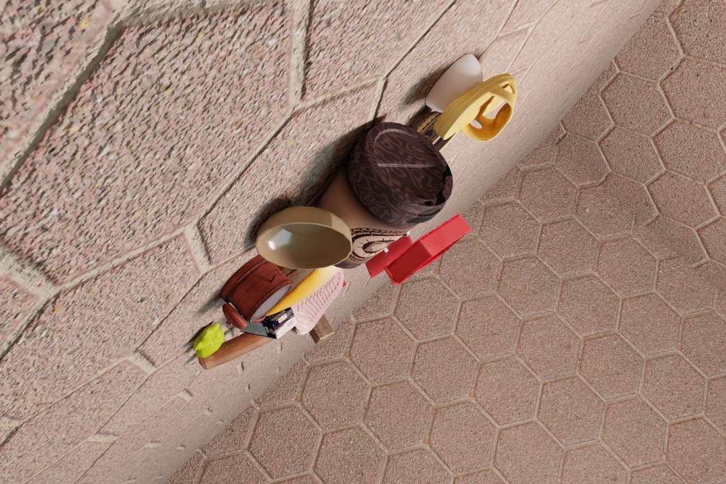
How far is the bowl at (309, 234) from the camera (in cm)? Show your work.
Edge pixels: (256, 237), (352, 237)
Actual size parallel to the image plane ≈ 15.0 cm
Size in pixels = 352 − 256 = 96 px
Focal length ≈ 620 px
Distance = focal length × actual size ÷ size in pixels = 620 × 15.0 ÷ 96 = 96.9 cm
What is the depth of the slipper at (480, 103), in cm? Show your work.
Edge pixels: (434, 130), (515, 82)
Actual size parallel to the image plane ≈ 16.4 cm
Size in pixels = √((515 − 434)² + (130 − 82)²) = 94 px
Distance = focal length × actual size ÷ size in pixels = 620 × 16.4 ÷ 94 = 108.2 cm
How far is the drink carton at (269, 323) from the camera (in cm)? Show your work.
Edge pixels: (242, 332), (294, 314)
Actual size parallel to the image plane ≈ 11.3 cm
Size in pixels = √((294 − 242)² + (332 − 314)²) = 55 px
Distance = focal length × actual size ÷ size in pixels = 620 × 11.3 ÷ 55 = 127.4 cm
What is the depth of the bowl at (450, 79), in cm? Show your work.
Edge pixels: (425, 105), (479, 63)
Actual size parallel to the image plane ≈ 12.0 cm
Size in pixels = √((479 − 425)² + (105 − 63)²) = 68 px
Distance = focal length × actual size ÷ size in pixels = 620 × 12.0 ÷ 68 = 109.4 cm
